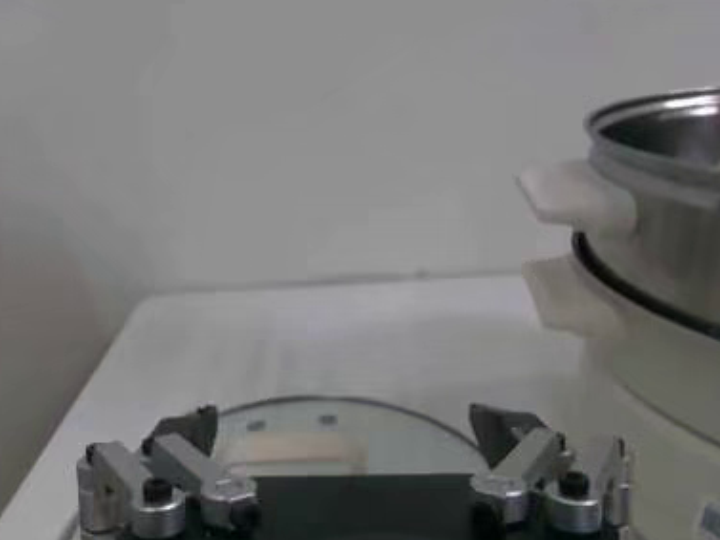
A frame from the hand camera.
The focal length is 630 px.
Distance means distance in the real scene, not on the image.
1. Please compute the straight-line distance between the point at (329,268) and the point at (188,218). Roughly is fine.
Between the point at (329,268) and the point at (188,218), the distance is 17 cm.
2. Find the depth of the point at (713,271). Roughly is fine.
Measured from the camera, the point at (713,271) is 27 cm away.
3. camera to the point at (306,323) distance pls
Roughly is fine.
In camera coordinates, the point at (306,323) has a depth of 63 cm.
